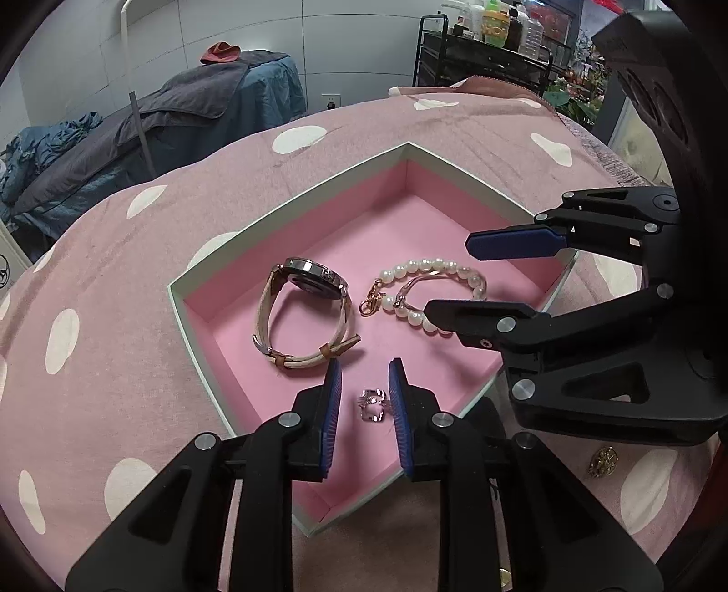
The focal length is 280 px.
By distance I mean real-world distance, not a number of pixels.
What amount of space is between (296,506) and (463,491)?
73 millimetres

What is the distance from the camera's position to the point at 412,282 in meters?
0.181

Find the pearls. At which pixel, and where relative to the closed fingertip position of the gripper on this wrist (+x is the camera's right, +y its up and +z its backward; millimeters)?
(428,292), offset (42, 36, -46)

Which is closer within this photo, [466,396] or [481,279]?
[466,396]

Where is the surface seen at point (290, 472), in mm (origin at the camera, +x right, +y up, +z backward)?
(-20, -49, -64)

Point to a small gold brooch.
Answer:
(603,461)

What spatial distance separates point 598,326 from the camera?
0.062 metres

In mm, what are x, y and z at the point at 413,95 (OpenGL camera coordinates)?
(80, 319, -362)

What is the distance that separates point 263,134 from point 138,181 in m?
0.606

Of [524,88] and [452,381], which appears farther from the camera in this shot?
[524,88]

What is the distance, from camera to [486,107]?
1.043 feet

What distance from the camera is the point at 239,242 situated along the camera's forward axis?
15.3cm

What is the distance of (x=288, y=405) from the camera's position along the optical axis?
0.144 m

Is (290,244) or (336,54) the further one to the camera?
(336,54)

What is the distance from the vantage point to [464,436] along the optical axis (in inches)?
2.65

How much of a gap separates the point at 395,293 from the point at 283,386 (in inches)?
3.50

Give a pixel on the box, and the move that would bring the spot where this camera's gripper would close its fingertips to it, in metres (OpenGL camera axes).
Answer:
(291,203), offset (-0.044, 0.091, -0.032)

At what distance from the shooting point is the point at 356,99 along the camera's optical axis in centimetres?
106.5

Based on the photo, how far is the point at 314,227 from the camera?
18.9 cm

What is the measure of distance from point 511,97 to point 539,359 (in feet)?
1.707
